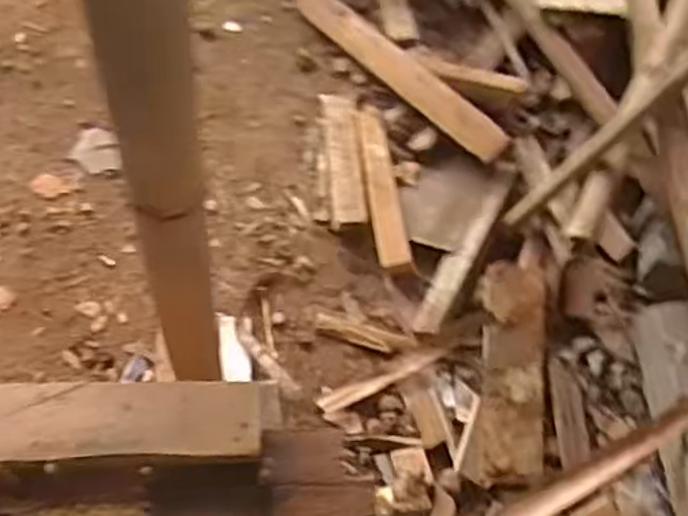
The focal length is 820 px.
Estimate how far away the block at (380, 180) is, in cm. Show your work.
Edges: (363, 107), (399, 272)
True size ≈ 32.9 cm
Apparent size = √((399 - 363)² + (272 - 107)²) = 169 px
Distance from the camera = focal length · true size / apparent size = 820 · 32.9 / 169 = 159.6 cm
